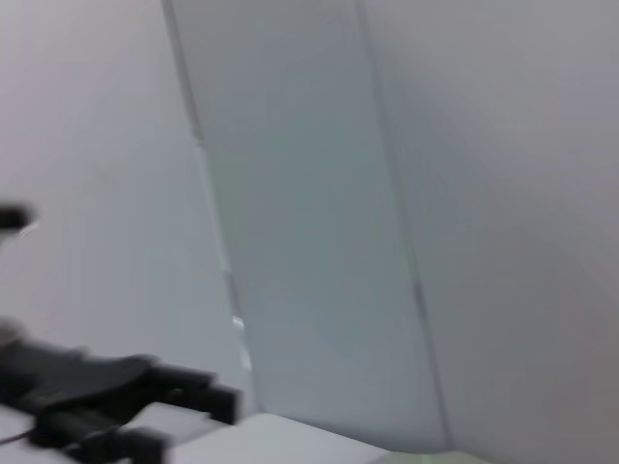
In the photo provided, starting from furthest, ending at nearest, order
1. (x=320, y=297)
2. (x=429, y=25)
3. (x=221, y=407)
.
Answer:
(x=320, y=297), (x=429, y=25), (x=221, y=407)

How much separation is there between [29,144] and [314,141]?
39.9cm

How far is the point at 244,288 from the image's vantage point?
97.1cm

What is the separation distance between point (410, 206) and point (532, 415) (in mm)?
259

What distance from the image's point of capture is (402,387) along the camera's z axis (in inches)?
29.60

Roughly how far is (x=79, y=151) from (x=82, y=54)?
0.146 metres

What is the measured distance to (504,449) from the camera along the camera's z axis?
654 mm

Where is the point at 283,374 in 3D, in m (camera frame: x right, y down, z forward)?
(-0.051, 0.225, 0.934)

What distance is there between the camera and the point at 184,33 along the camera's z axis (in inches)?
37.48

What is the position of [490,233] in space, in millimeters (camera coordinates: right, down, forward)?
(182, 0, 612)

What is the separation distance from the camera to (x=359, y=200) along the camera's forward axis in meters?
0.744

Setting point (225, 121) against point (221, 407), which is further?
point (225, 121)

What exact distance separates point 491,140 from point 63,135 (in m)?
0.603

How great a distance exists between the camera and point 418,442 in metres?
0.751

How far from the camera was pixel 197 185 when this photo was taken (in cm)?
97.8

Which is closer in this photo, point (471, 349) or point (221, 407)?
point (221, 407)

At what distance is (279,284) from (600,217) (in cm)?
49.5

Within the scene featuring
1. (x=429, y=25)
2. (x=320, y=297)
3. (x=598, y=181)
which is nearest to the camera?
(x=598, y=181)

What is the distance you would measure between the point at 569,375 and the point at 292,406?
47.6 cm

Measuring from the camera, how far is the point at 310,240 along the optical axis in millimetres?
827

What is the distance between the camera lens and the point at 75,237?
0.854 m

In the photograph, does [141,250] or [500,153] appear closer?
[500,153]

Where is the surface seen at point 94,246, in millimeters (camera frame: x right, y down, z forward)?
(-327, 19, 869)
